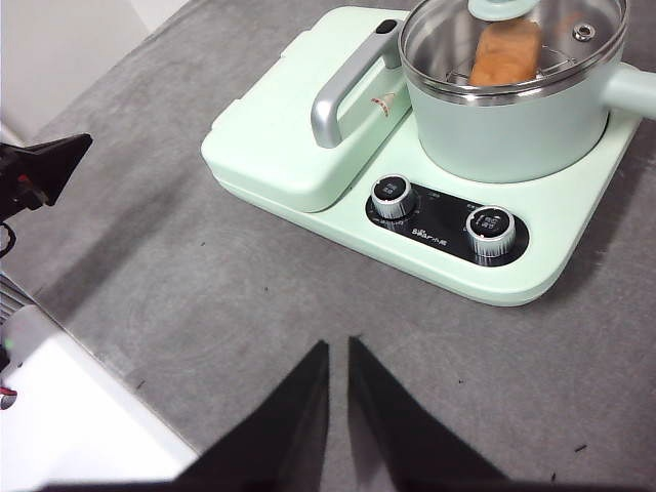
Please tell me whether the orange-brown potato at (505, 52) or the spot at pixel (252, 197) is farther from the camera. Answer in a sentence. Depth comparison of the orange-brown potato at (505, 52) and the spot at pixel (252, 197): the farther is the spot at pixel (252, 197).
Between the spot at pixel (418, 122) and the steamer at (511, 133), what's the distance? Round it. Answer in a sentence. The real-world distance between the spot at pixel (418, 122) and the steamer at (511, 133) is approximately 3 in.
Relative to the camera, is the spot at pixel (418, 122) nearer than the steamer at (511, 133)? True or false? false
distance the spot at pixel (297, 74) and the orange-brown potato at (505, 52)
Round it. Answer in a sentence. From the spot at pixel (297, 74) to the orange-brown potato at (505, 52) it is 9 in.
How far is it from the spot at pixel (252, 197) over to the spot at pixel (212, 163)? Round it. Answer in a sentence. The real-world distance between the spot at pixel (252, 197) and the spot at pixel (212, 163) is approximately 2 in.
Is the spot at pixel (212, 163) further back in the scene than the spot at pixel (421, 186)? True or false? true
Distance of the spot at pixel (574, 16) from the lens? Round it. Answer in a sentence. Measured from the camera, the spot at pixel (574, 16) is 13 in away.
